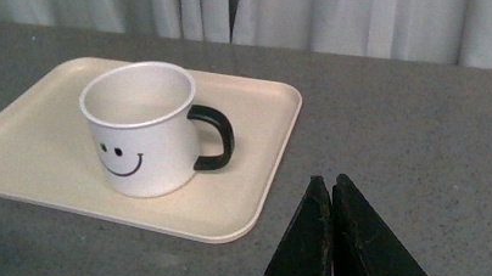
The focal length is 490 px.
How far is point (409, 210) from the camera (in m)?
0.41
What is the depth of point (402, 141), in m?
0.49
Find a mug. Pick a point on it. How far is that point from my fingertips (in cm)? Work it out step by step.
Where the fingertips would meet: at (329, 189), depth ≈ 10.0 cm
Mug: at (138, 106), depth ≈ 44.7 cm
Forward = object depth − fingertip depth = 44.7 − 10.0 = 34.7 cm
Right of the fingertips ≈ -14.9 cm
Down from the fingertips ≈ 0.1 cm
Straight-line distance = √(forward² + right² + down²) = √(34.7² + (-14.9)² + 0.1²) = 37.8 cm
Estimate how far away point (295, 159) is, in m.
0.47
